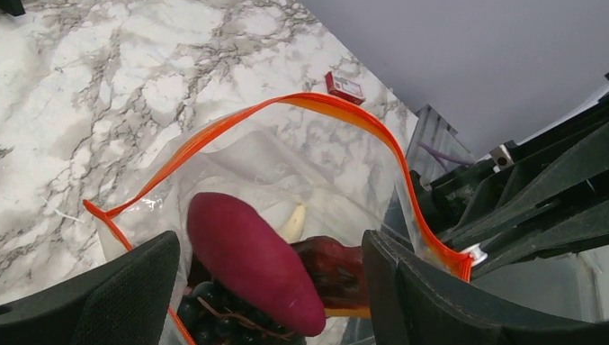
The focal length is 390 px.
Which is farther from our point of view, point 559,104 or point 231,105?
point 559,104

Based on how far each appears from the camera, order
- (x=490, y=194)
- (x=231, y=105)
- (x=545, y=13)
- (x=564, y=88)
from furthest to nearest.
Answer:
1. (x=564, y=88)
2. (x=545, y=13)
3. (x=231, y=105)
4. (x=490, y=194)

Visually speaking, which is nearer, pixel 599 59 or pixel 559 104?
pixel 599 59

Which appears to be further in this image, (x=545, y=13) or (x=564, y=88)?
(x=564, y=88)

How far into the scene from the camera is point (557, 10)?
631mm

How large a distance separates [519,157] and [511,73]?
21.31 inches

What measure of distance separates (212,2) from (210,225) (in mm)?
460

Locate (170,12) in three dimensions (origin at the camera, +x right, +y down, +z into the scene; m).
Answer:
(-0.179, -0.213, 0.519)

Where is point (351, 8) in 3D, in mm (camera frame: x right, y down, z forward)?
(86, -305, 744)

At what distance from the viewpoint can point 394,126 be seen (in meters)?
0.715

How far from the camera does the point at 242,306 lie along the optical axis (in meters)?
0.229

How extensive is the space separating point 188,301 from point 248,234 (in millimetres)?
60

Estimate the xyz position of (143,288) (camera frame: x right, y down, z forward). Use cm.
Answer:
(-4.6, 3.3, 10.8)

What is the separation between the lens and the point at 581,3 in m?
0.614

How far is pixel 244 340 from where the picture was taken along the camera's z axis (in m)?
0.228

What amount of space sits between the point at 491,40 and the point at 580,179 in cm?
57.8

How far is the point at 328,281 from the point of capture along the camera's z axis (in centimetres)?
22.4

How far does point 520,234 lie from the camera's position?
0.654 ft

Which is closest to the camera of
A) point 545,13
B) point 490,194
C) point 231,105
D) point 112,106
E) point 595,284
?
point 490,194

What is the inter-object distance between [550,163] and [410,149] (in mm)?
481

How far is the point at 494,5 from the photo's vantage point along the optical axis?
0.657 metres

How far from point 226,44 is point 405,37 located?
14.06 inches

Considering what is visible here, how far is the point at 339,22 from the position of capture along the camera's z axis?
76.8cm
